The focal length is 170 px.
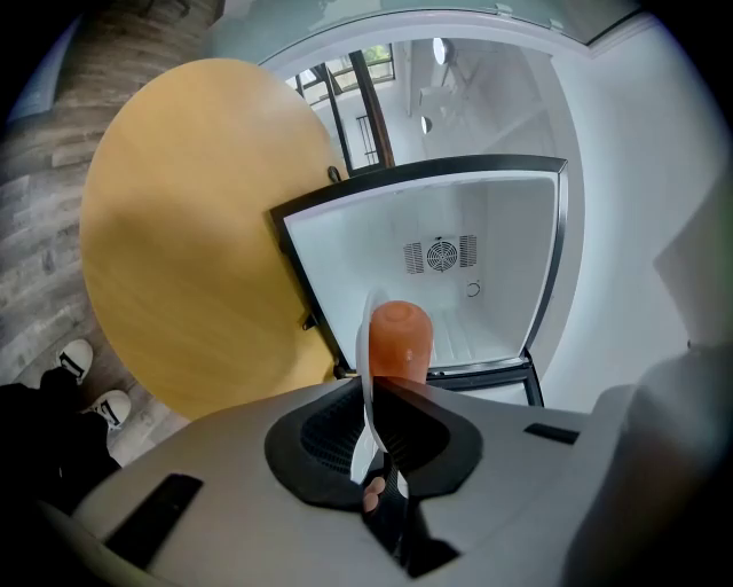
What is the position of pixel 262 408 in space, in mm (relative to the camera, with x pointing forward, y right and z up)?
(65, -49, -55)

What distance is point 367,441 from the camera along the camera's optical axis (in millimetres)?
289

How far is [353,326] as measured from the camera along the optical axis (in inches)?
17.25

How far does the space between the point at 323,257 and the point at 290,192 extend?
17.2 centimetres

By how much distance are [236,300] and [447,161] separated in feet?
1.075

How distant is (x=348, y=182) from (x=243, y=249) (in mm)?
178

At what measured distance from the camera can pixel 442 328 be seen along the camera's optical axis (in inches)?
17.77

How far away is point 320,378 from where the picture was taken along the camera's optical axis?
36.4cm

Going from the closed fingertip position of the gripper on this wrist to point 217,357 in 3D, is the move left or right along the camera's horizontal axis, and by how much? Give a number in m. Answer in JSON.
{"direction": "left", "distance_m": 0.187}

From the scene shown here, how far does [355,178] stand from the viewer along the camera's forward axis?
203 millimetres

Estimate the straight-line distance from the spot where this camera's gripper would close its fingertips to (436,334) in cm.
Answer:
38.1

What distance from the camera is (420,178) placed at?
0.190 meters

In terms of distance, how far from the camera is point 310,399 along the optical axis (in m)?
0.076

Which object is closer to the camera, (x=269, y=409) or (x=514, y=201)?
(x=269, y=409)

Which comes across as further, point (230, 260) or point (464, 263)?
point (464, 263)

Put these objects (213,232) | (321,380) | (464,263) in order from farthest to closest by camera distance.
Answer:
(464,263) → (321,380) → (213,232)

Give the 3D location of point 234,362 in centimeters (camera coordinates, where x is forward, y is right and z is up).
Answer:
(18.1, -17.1, -9.1)

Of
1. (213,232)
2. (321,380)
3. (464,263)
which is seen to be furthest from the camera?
(464,263)

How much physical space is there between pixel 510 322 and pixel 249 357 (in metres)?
0.516

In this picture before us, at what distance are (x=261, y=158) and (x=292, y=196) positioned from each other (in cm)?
10.4

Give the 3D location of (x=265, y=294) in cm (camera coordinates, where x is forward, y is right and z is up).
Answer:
(25.3, -16.4, -0.3)

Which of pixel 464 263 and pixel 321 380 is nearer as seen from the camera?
pixel 321 380

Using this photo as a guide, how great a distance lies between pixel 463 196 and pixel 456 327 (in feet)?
1.107

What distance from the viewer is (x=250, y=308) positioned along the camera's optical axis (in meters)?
0.222

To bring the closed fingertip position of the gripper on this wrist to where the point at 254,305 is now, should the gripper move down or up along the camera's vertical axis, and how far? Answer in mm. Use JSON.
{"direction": "up", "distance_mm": 33}

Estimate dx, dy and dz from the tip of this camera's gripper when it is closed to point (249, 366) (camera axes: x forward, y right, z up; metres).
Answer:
(0.092, -0.172, -0.050)

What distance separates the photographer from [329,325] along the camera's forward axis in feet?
1.142
